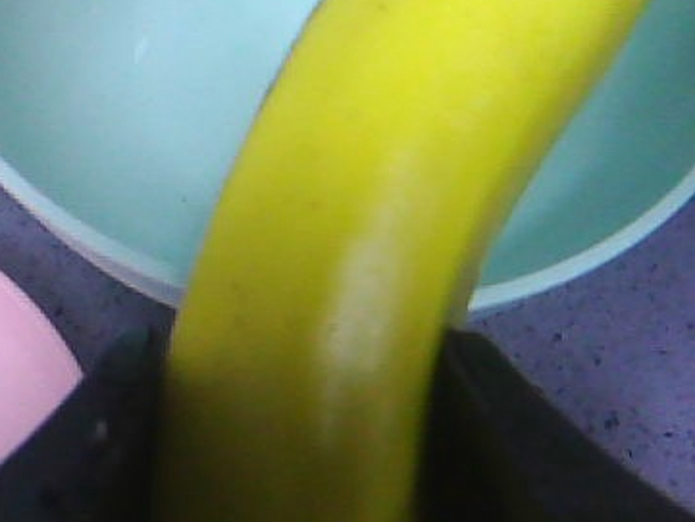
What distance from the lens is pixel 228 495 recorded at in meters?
0.078

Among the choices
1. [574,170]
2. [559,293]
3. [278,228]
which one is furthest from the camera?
[559,293]

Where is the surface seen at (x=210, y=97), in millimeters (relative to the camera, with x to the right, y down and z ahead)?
(-40, -48, 275)

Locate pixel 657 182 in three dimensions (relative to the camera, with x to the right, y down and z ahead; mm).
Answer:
(62, -16, 194)

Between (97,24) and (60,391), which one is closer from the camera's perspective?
(60,391)

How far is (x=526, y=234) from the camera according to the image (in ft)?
0.701

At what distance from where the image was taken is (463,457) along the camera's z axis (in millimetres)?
92

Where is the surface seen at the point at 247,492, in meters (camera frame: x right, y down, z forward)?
(-0.008, 0.019, 0.078)

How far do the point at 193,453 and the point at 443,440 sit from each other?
0.027m

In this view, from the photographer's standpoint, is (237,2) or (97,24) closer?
(97,24)

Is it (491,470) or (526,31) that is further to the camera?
(526,31)

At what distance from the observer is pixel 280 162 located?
0.109m

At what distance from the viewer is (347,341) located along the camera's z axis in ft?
0.335

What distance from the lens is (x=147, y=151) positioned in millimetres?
259

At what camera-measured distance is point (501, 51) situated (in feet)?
0.364

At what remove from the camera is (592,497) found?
0.261ft

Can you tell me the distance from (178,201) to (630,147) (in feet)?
0.384

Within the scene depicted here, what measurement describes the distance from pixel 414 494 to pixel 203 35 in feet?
0.741

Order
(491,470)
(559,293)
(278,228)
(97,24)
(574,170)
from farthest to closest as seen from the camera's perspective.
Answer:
(559,293), (97,24), (574,170), (278,228), (491,470)

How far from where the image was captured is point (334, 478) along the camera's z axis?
0.320 feet

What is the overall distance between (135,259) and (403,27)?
0.263 ft

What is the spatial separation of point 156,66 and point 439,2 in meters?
0.176
